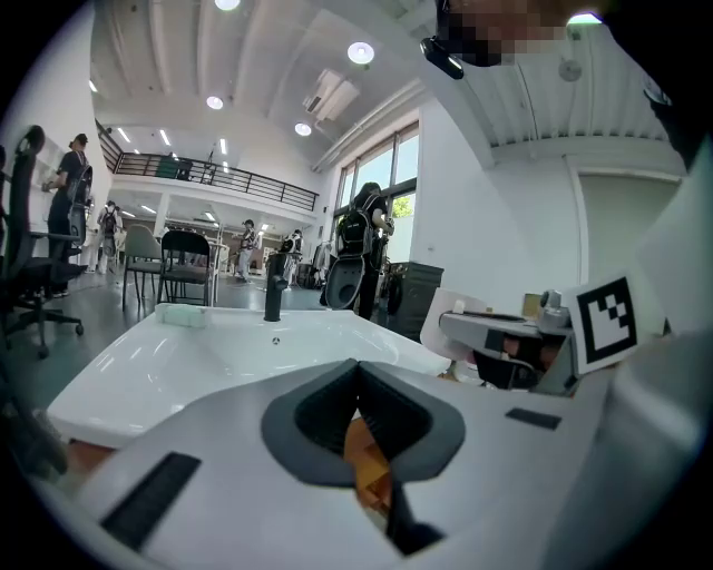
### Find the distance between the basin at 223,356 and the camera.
0.7 feet

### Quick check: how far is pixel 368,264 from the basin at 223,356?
4.1 feet

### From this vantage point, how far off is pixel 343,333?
1.4 feet

